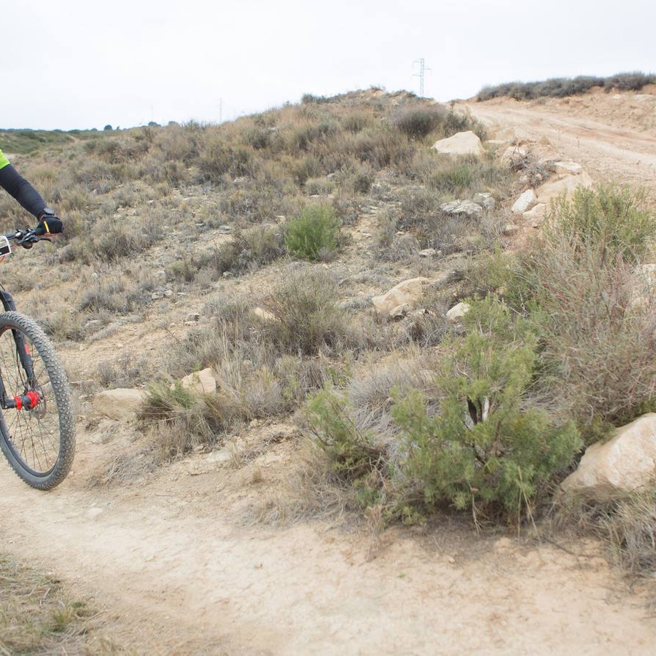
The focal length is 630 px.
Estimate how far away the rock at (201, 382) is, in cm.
479.3
